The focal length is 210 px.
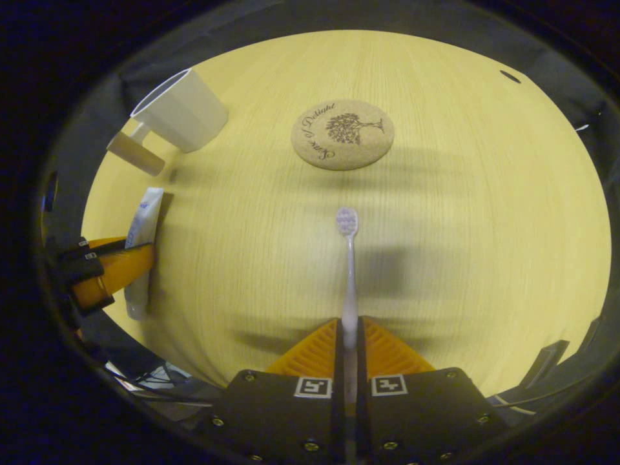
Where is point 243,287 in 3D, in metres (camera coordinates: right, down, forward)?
(-0.055, 0.049, 0.156)

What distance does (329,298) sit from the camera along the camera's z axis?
0.142 meters

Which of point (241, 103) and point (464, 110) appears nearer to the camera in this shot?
point (464, 110)

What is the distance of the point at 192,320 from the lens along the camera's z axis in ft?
0.532

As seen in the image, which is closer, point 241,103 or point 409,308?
point 409,308

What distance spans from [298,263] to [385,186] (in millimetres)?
93

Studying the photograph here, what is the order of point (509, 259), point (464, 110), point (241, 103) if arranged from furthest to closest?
point (241, 103) → point (464, 110) → point (509, 259)

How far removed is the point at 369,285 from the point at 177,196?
211 mm

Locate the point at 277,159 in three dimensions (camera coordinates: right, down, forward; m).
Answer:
(-0.030, -0.071, 0.168)

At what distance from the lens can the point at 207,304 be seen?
0.160 metres

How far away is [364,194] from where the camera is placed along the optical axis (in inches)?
5.85

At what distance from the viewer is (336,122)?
162 millimetres

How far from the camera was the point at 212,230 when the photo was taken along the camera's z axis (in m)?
0.169

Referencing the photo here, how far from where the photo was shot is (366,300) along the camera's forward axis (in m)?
0.137

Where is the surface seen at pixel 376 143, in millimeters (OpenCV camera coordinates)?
(53, -85, 152)

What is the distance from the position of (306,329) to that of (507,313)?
0.588 ft

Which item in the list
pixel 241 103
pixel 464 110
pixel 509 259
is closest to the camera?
pixel 509 259

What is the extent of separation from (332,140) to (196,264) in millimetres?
171

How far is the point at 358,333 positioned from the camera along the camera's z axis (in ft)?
0.390

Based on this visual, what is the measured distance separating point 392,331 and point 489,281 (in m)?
0.094

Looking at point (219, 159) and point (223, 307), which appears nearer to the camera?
point (223, 307)

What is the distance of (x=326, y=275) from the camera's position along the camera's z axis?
0.476 ft

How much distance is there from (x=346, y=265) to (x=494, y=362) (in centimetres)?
19.3
